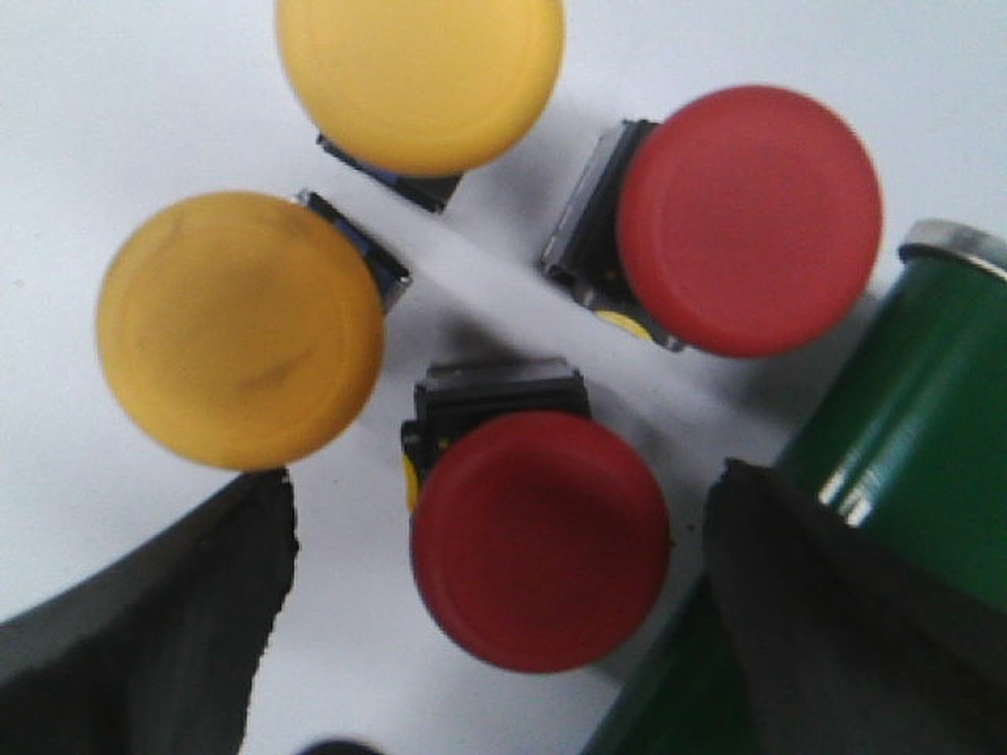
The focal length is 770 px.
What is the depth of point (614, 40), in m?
0.178
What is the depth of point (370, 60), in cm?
10.1
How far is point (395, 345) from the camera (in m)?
0.181
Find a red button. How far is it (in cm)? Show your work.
Position in the image: (538, 540)
Endpoints: (540, 412), (540, 672)
Apparent size = 672 - 412 = 260 px
Real size: about 3.8 cm
Distance from the camera = focal length * real size / apparent size = 770 * 3.8 / 260 = 11.3 cm
